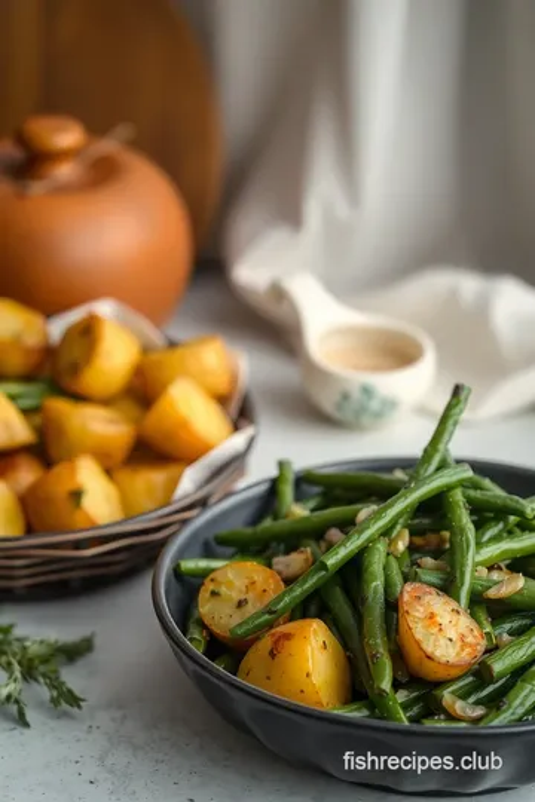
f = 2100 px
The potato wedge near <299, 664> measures 4.2 cm across.
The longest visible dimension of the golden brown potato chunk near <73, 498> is 4.3 cm.
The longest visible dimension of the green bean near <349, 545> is 11.8 cm.
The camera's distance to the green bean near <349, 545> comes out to 86.2 cm.
